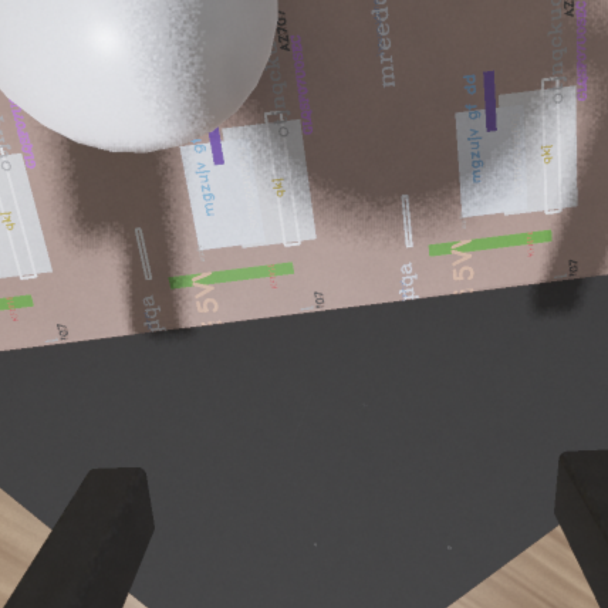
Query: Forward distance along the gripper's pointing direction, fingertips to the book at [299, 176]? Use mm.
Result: 39 mm.
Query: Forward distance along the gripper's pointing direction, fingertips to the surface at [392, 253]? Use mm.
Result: 39 mm.
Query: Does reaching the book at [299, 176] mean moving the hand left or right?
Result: Left.
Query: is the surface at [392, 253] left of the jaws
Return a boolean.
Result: False
